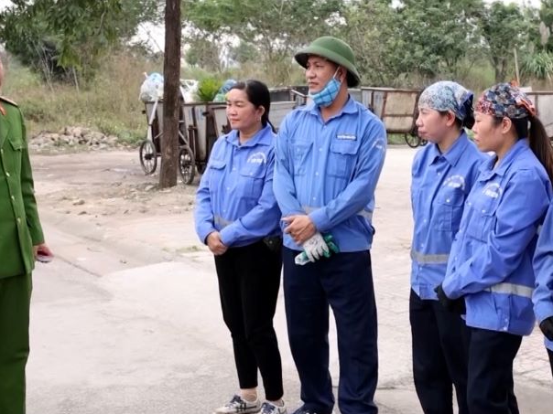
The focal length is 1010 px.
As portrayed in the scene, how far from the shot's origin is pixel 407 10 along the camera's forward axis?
119 feet

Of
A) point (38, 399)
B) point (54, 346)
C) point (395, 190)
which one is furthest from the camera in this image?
point (395, 190)

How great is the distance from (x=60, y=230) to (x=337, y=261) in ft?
28.7

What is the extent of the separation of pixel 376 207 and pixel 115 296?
579cm

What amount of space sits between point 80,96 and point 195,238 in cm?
2052

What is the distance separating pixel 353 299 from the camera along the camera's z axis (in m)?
4.86

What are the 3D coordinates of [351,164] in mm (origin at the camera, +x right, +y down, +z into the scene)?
(359, -207, 4838)

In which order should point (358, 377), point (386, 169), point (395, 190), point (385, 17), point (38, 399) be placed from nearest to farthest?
1. point (358, 377)
2. point (38, 399)
3. point (395, 190)
4. point (386, 169)
5. point (385, 17)

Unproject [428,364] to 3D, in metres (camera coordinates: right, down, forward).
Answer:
(0.70, 0.72, 4.54)

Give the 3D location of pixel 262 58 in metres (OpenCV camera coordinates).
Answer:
(-0.48, -5.09, 34.84)

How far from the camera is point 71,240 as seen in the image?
1210 centimetres

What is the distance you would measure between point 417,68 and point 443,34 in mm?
1671

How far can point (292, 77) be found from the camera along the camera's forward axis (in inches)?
1229

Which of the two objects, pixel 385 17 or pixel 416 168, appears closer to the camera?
pixel 416 168

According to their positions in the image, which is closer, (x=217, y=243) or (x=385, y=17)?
(x=217, y=243)

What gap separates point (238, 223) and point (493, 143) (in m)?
1.57

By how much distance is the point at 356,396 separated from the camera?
494 cm

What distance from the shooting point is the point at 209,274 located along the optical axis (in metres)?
9.41

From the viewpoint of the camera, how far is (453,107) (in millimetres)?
4358

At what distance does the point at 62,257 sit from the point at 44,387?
4.84m

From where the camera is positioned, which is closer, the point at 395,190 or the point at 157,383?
the point at 157,383

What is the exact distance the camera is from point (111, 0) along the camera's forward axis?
15.8m

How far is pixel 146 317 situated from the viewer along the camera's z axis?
7899 mm
